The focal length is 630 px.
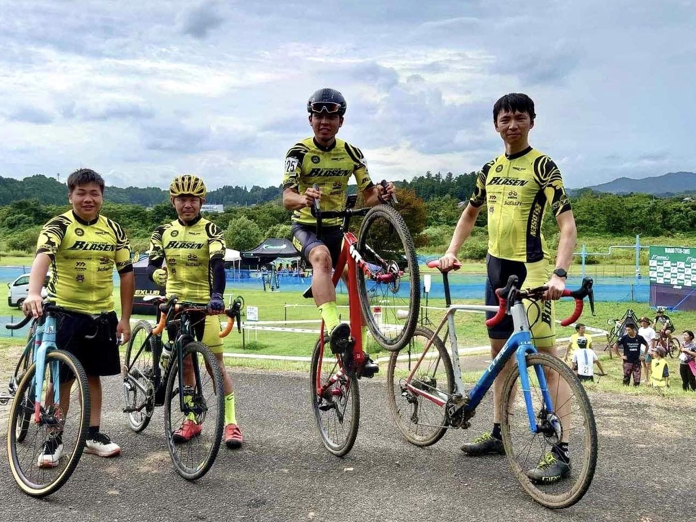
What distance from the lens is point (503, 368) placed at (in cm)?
450

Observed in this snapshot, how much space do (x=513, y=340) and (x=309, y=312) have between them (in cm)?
2743

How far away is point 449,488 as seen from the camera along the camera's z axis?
14.2ft

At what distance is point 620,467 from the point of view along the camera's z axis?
15.2ft

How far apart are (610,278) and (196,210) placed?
4893 cm

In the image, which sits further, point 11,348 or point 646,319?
point 646,319

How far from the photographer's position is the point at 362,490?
14.1ft

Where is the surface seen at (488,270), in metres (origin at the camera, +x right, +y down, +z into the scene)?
(1.06, 0.07, 4.81)

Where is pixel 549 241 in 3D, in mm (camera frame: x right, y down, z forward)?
(17328, -1657, 54978)

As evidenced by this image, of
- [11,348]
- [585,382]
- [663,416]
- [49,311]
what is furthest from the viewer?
[11,348]

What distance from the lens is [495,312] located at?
15.0 ft

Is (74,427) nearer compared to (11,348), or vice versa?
(74,427)

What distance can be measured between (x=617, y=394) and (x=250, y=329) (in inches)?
762

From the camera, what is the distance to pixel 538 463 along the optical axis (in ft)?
13.9

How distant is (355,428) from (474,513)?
123 centimetres

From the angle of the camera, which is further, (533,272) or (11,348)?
(11,348)

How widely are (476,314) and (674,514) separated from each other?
21724 mm

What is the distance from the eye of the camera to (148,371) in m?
5.85

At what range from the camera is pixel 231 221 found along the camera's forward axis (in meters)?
71.5

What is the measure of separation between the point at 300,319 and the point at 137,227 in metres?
48.5

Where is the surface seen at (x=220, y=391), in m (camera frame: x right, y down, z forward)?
(-0.92, 0.95, 4.56)

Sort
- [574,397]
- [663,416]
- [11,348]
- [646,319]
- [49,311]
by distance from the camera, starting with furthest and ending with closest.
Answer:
[646,319] → [11,348] → [663,416] → [49,311] → [574,397]

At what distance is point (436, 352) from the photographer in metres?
5.17
